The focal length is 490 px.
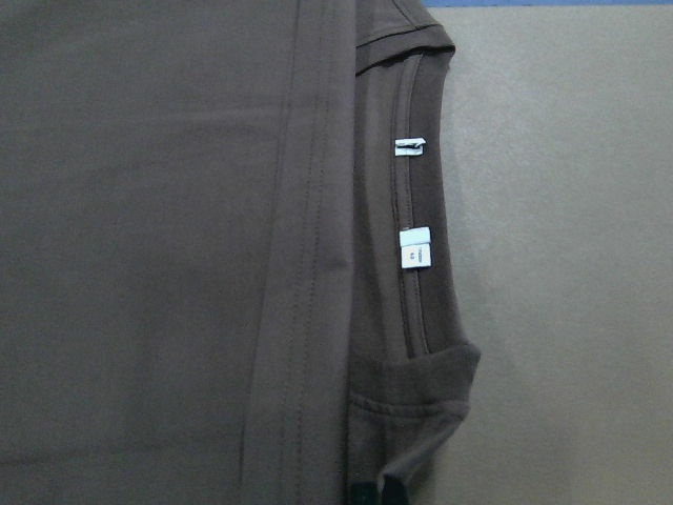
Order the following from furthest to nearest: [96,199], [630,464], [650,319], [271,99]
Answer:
[271,99], [96,199], [650,319], [630,464]

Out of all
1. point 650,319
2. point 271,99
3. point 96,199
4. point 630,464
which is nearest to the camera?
point 630,464

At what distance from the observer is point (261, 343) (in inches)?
7.92

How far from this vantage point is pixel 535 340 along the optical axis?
0.199m

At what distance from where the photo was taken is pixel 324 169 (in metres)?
0.238

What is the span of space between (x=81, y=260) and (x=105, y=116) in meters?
0.085

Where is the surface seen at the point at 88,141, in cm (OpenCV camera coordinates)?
(-13.0, -5.7, 25.3)

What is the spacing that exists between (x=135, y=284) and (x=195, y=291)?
28 mm

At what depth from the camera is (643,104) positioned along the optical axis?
248 millimetres

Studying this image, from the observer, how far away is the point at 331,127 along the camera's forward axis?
249mm

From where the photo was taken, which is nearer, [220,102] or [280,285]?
[280,285]

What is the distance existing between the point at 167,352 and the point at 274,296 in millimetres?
50

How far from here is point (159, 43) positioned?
28.1 centimetres

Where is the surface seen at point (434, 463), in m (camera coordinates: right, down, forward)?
(0.036, 0.079, 0.180)

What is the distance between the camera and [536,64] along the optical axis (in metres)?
0.262

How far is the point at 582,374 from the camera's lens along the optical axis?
193mm

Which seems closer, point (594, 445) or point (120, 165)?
point (594, 445)

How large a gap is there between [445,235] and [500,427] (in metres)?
0.083

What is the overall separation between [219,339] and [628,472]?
6.47 inches

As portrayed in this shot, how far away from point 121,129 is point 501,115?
198mm

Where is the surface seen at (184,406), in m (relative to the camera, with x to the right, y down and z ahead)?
(-0.061, 0.062, 0.193)

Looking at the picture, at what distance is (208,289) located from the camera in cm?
21.4

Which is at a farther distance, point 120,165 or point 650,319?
point 120,165
